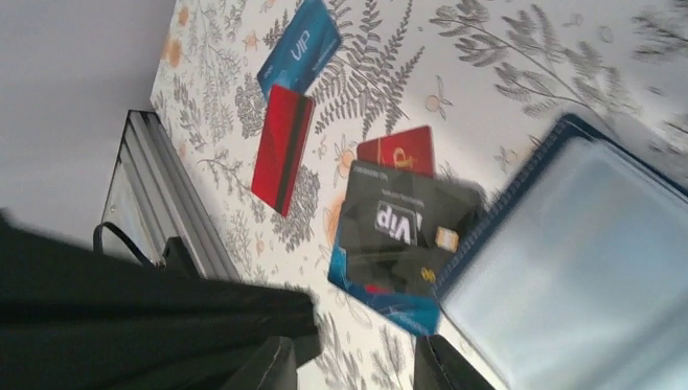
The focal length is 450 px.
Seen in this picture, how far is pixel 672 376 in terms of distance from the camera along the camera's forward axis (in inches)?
5.70

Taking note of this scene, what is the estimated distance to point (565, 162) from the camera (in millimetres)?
173

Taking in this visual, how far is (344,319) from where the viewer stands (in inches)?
10.77

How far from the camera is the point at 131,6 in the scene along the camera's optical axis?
48.9 centimetres

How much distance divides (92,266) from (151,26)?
1.616 ft

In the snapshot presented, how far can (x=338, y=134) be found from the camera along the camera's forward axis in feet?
0.918

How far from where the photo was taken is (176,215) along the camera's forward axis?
1.460 feet

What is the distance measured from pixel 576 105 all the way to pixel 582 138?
1.6 cm

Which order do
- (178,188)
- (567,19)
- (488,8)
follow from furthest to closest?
1. (178,188)
2. (488,8)
3. (567,19)

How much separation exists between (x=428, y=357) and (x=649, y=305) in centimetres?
11.5

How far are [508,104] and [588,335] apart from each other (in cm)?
10.0

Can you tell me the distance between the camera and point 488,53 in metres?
0.204

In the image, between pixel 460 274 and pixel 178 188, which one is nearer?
pixel 460 274

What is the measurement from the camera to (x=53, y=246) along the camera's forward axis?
98 millimetres

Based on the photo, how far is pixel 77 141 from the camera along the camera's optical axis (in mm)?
559

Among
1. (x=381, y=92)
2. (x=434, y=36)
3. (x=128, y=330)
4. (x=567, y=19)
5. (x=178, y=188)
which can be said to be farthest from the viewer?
(x=178, y=188)

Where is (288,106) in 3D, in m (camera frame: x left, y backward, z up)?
(0.039, -0.318, 0.063)

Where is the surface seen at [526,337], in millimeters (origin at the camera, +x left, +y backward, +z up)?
(-72, -176, -56)

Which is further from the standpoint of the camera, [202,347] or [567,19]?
[567,19]

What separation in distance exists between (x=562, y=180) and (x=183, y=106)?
0.384m

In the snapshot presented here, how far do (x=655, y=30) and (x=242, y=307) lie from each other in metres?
0.166

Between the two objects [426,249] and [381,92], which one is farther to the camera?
[381,92]

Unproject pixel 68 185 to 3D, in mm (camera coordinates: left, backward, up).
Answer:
(362, -592, 12)
